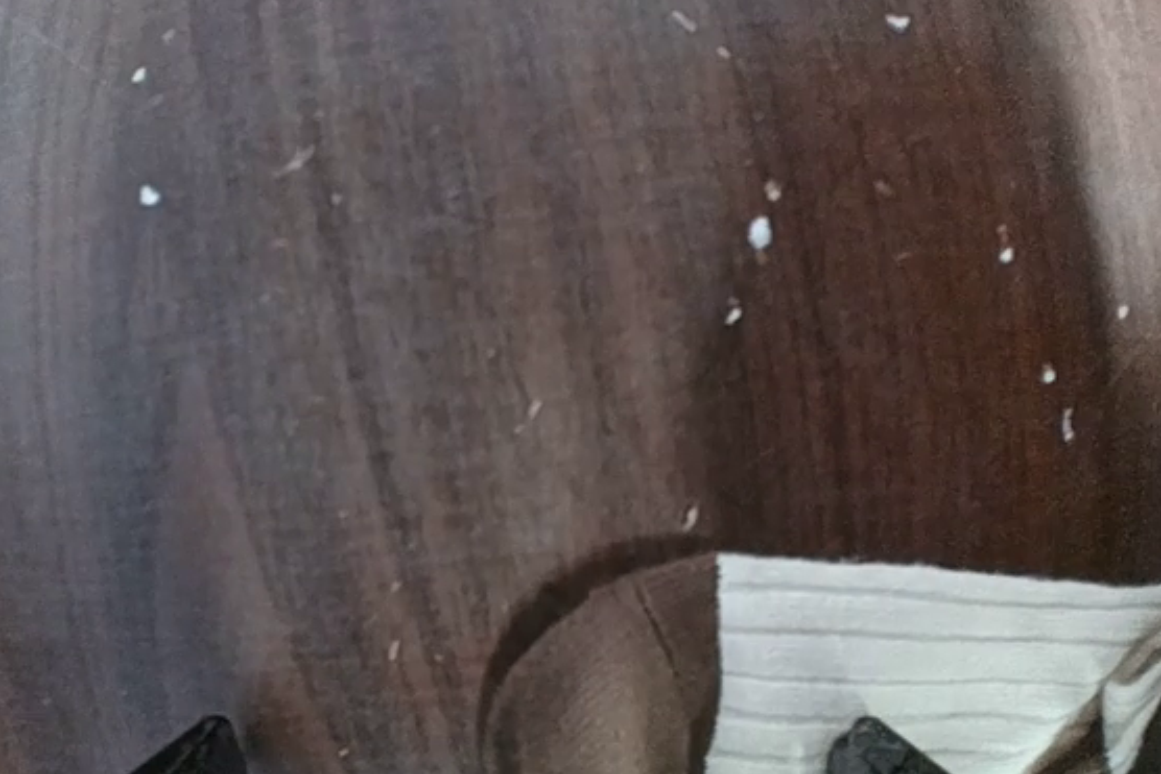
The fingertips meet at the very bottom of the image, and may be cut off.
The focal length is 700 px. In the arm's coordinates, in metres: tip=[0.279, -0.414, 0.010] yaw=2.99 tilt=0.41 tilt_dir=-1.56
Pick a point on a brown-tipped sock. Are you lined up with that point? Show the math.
Brown-tipped sock: at (608, 722)
Spot straight below the gripper: (540, 762)
Offset right in the image ≈ 0.010 m
Offset up in the image ≈ 0.007 m
Image right, in the arm's axes = (cos(yaw), sin(yaw)) = (cos(2.99), sin(2.99)) = (-0.989, 0.151)
Image up, in the arm's axes = (-sin(yaw), cos(yaw)) = (-0.151, -0.989)
Move = offset right × image right + offset up × image up = 0.010 × (-0.989, 0.151) + 0.007 × (-0.151, -0.989) = (-0.011, -0.005) m
Target = tip + move = (0.279, -0.414) + (-0.011, -0.005) = (0.268, -0.419) m
Length of the move = √((-0.011)² + (-0.005)²) = 0.012 m
Lined up (within 0.02 m)? 0.012 < 0.02, so yes
